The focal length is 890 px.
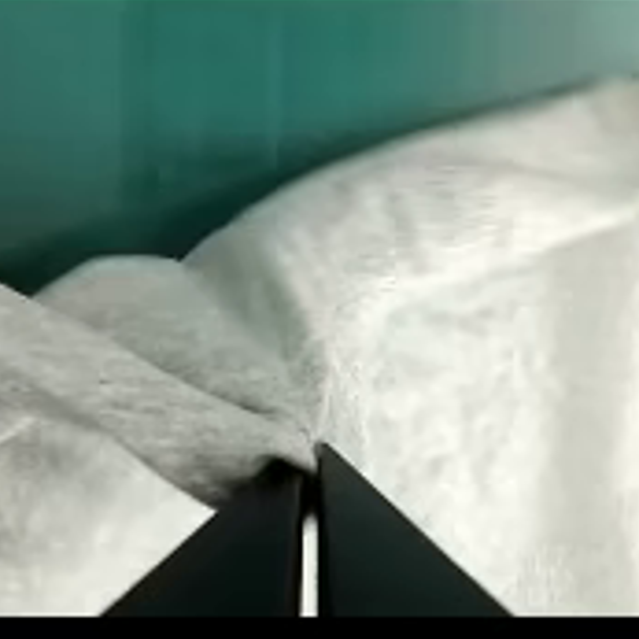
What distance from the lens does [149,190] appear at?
254mm

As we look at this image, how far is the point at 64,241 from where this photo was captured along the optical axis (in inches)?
9.36

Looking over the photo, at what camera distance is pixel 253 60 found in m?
0.275

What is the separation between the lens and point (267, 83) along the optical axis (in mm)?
279

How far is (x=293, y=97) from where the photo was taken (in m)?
0.286

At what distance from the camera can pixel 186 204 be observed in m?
0.262
